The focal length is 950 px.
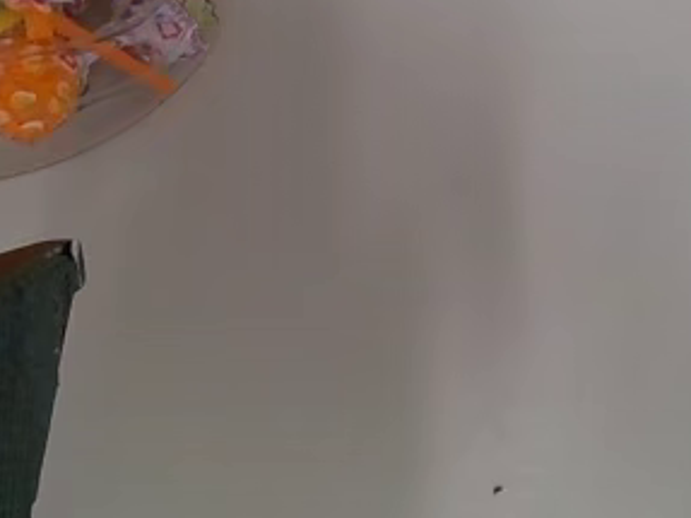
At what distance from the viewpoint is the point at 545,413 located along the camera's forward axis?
19.0 centimetres

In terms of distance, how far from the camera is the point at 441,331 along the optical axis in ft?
0.656

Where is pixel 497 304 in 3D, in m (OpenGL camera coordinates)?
(0.032, -0.010, -0.203)

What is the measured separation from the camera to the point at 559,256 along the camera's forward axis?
8.28 inches

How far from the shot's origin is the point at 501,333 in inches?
7.87

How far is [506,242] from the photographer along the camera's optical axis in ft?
0.696

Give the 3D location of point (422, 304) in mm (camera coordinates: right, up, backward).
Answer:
(16, -9, -203)

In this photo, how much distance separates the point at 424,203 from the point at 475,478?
0.211 feet

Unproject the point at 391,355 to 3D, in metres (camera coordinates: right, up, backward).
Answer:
(0.009, -0.019, -0.196)

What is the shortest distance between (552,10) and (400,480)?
13.5 cm

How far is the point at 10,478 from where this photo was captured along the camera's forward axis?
0.083m

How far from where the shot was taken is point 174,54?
21.9cm

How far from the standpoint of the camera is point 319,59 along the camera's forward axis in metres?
0.237

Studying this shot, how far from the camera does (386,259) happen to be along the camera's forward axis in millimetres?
209
